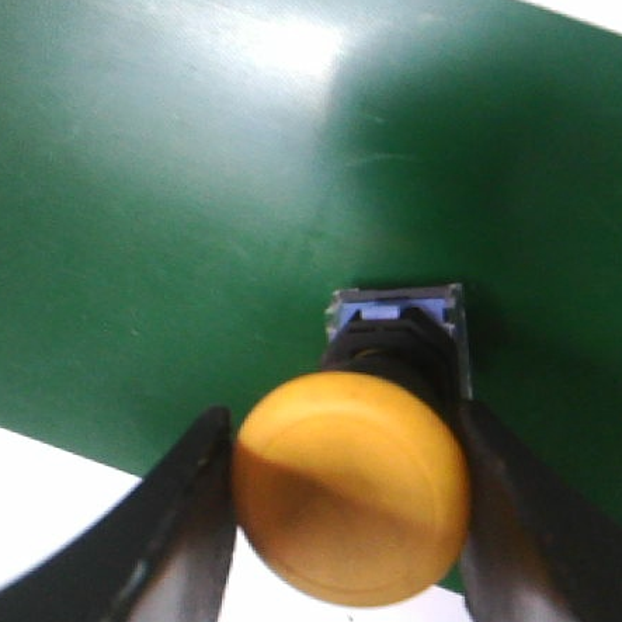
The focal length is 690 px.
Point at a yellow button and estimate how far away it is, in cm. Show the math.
Location: (351, 476)
Edges: (233, 489), (468, 489)
Apparent span = 468 - 233 = 235 px
Physical span: about 3.3 cm
Distance from the camera = focal length * physical span / apparent span = 690 * 3.3 / 235 = 9.7 cm
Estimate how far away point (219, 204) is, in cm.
17.3
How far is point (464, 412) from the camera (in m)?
0.109
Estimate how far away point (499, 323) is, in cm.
17.4
